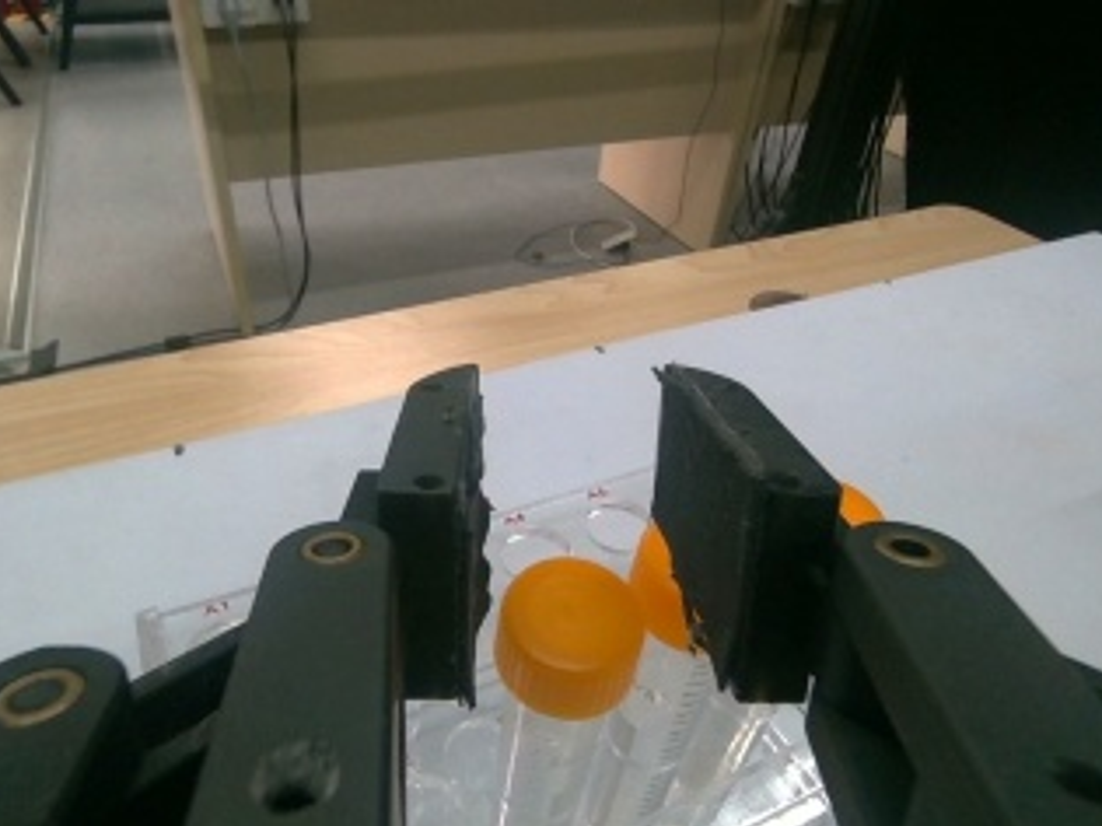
is the orange cap at (568,645) thinner than 3.4cm across
Yes.
So how far away from us is the orange cap at (568,645) in this picture? No need to be exact.
9cm from the camera.
